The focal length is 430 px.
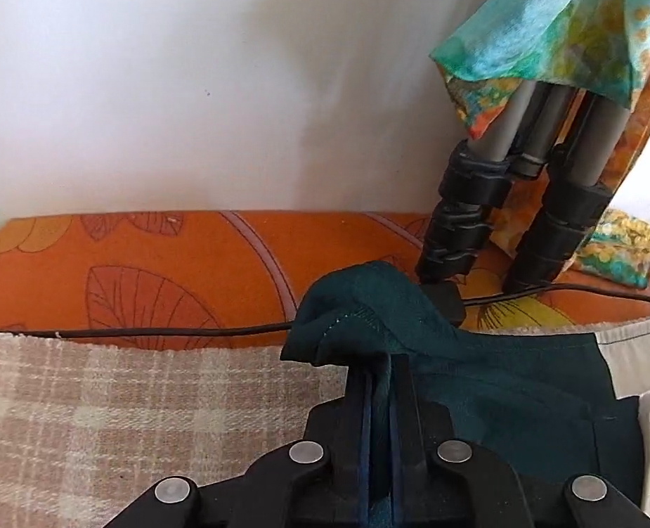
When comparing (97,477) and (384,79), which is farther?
(384,79)

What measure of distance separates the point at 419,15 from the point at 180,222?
177 mm

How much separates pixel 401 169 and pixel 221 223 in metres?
0.112

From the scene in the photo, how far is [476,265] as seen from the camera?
9.16 inches

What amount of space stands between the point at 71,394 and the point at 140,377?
0.119ft

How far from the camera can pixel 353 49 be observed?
19.1cm

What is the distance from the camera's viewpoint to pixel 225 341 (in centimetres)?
19.8

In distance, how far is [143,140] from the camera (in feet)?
0.722

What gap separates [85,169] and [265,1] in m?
0.145

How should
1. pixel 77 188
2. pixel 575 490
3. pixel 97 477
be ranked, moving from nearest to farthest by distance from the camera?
pixel 575 490 → pixel 97 477 → pixel 77 188

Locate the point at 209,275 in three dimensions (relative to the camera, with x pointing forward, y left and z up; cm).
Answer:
(22.6, 6.2, -0.6)

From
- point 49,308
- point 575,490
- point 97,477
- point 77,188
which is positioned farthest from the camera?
point 77,188

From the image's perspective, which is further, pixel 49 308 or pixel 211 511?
pixel 49 308

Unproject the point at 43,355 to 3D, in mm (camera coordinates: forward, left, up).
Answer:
(179, 141, -45)

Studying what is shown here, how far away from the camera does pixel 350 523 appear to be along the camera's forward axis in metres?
0.061

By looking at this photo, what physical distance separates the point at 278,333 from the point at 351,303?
0.259 ft

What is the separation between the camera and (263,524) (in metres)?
0.058

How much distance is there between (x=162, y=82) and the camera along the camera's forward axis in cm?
19.6

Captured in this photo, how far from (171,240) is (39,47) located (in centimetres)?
13.6

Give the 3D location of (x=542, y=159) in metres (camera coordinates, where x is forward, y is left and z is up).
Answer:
(0.167, -0.093, 0.045)

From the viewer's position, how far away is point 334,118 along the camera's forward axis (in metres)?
0.220

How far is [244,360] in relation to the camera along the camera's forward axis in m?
0.191

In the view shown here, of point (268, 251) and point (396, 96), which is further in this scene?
point (268, 251)
